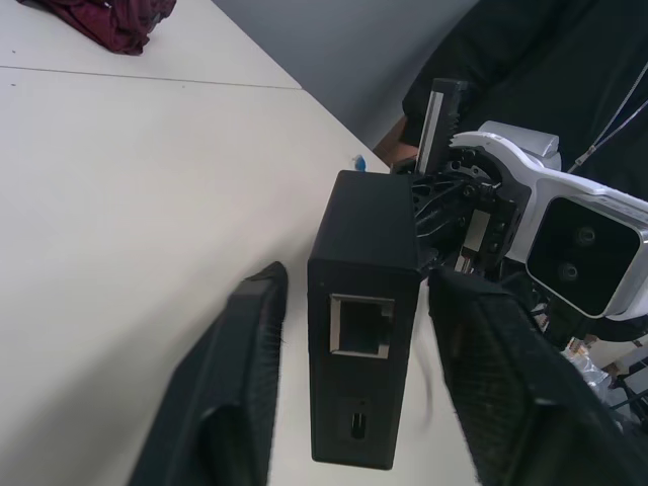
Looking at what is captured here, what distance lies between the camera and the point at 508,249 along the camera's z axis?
0.601 ft

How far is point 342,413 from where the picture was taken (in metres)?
0.103

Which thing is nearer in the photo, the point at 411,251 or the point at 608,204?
the point at 411,251

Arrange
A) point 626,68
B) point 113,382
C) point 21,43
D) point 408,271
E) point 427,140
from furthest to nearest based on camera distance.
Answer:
point 626,68, point 21,43, point 427,140, point 113,382, point 408,271

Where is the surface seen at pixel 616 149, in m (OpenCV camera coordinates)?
(0.452, -0.150, 0.610)

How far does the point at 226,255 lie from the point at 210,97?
21.1 centimetres

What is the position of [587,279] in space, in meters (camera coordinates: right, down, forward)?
(0.102, 0.013, 0.153)

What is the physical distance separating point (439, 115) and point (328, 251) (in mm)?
118

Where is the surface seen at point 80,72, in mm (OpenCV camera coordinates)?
(-172, -123, 280)

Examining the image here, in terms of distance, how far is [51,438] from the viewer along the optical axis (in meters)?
0.127

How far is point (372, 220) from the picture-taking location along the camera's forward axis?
0.102 meters

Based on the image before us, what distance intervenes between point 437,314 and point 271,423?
48mm

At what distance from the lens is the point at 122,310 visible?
0.568 ft

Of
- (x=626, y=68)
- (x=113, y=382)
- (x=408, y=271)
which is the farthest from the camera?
(x=626, y=68)

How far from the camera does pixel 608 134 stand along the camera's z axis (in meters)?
0.610

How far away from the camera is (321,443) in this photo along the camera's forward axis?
4.25 inches

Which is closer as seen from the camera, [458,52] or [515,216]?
[515,216]

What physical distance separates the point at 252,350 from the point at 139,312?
0.436ft

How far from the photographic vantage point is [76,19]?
305mm

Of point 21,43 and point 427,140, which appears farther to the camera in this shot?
point 21,43

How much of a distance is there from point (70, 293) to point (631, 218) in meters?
0.219

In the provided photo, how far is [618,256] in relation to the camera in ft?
0.468

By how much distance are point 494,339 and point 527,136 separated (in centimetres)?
16.3
